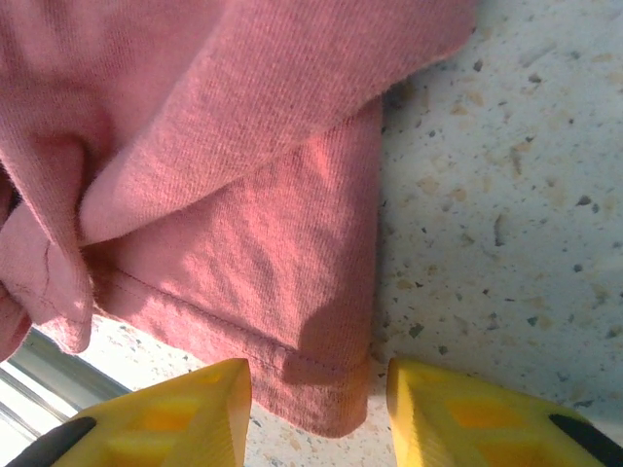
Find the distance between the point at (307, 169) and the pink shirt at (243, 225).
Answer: 2.4 centimetres
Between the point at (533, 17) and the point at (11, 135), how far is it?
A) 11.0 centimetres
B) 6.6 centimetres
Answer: A
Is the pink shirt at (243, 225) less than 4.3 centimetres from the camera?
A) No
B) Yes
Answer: A
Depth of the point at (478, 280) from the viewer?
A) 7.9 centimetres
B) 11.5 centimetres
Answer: A
